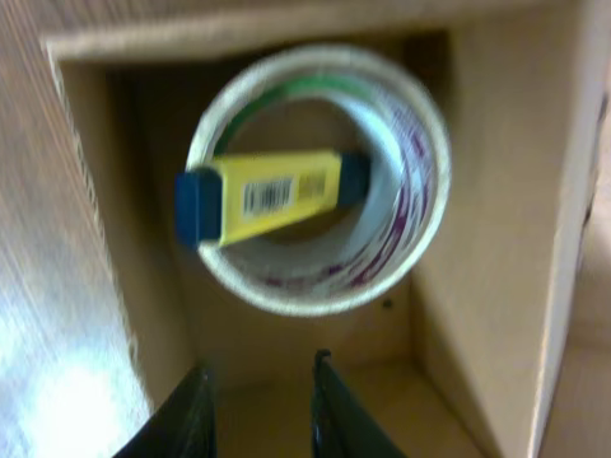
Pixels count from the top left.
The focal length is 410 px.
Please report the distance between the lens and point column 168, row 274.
approx. 200 mm
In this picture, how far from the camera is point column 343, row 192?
approx. 193 mm
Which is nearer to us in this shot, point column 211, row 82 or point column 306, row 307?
point column 306, row 307
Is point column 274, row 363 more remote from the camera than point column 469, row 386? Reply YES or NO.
YES
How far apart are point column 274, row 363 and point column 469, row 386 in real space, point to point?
approx. 105 mm
